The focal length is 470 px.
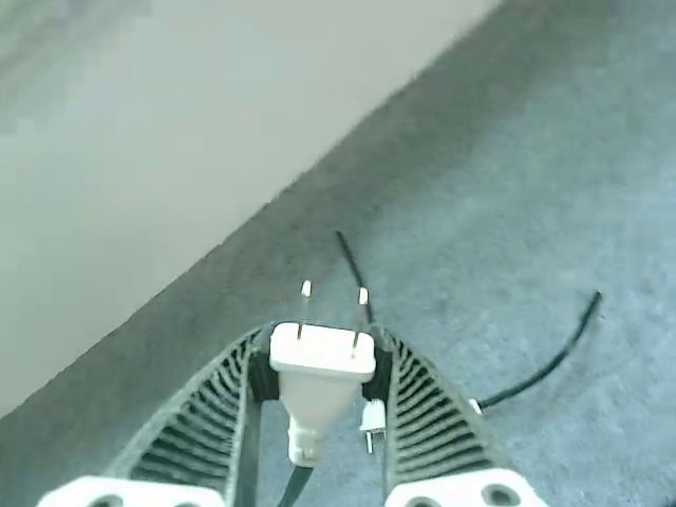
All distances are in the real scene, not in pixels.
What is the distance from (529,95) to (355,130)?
165 millimetres

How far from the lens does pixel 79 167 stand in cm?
33.6

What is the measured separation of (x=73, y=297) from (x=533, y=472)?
0.39 metres

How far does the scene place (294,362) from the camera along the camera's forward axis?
0.11m

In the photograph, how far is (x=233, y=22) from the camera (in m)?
0.33

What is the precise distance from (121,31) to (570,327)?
1.165ft

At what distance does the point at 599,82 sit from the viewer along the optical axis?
0.41 metres

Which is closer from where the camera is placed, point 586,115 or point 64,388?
point 586,115

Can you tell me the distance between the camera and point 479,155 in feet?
1.39

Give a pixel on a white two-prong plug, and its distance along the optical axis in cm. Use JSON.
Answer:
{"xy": [317, 371], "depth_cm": 11.3}

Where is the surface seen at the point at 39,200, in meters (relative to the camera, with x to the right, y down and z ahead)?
(-0.218, -0.038, 0.335)

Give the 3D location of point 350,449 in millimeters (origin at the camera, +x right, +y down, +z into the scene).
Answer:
(0, 145, 354)

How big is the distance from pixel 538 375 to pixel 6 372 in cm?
45.0

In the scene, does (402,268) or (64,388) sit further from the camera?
(64,388)

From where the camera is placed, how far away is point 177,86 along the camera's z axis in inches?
13.30

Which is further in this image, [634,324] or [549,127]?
[549,127]

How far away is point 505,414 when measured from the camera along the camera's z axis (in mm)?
330

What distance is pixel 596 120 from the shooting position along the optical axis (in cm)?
40.1
